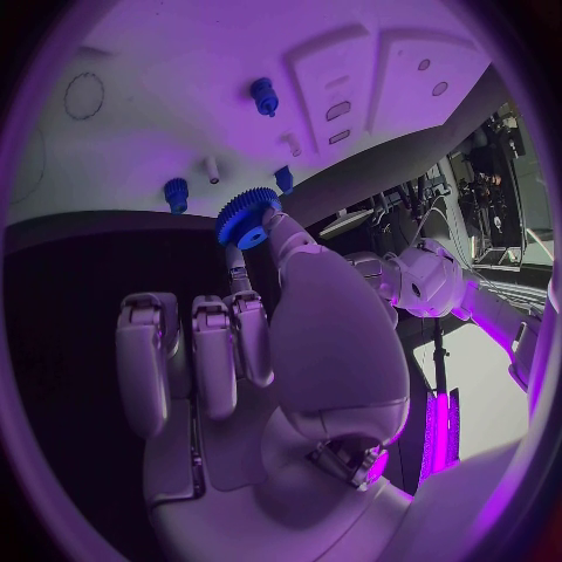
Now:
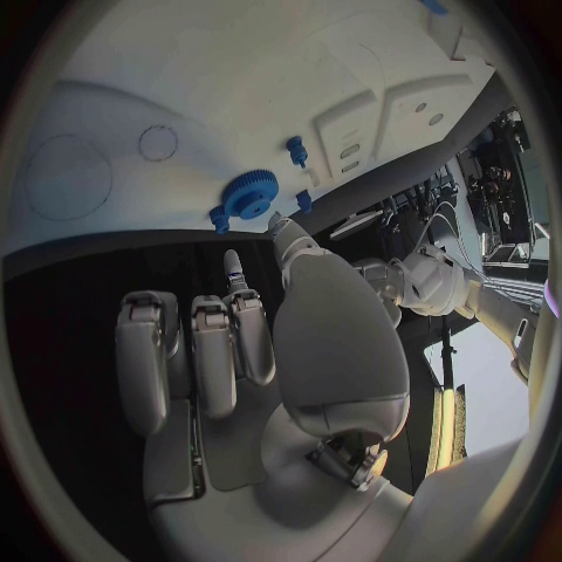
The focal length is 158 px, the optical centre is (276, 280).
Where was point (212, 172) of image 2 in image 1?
[155, 130]
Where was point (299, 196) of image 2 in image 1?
[278, 174]
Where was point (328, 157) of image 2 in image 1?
[310, 115]
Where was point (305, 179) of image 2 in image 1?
[282, 149]
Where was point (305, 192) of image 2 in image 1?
[285, 169]
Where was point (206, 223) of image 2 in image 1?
[164, 203]
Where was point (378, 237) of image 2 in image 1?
[368, 236]
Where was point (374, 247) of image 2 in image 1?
[364, 246]
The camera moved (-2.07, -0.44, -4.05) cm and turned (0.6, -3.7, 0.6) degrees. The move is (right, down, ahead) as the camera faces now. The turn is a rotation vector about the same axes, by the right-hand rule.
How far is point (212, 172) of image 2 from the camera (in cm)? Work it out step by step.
Same point in image 1: (155, 130)
Lens distortion: too large to triangulate
Estimated depth ≈ 11.0 cm
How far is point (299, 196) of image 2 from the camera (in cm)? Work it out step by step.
Same point in image 1: (278, 174)
Lens distortion: too large to triangulate
Estimated depth ≈ 22.0 cm
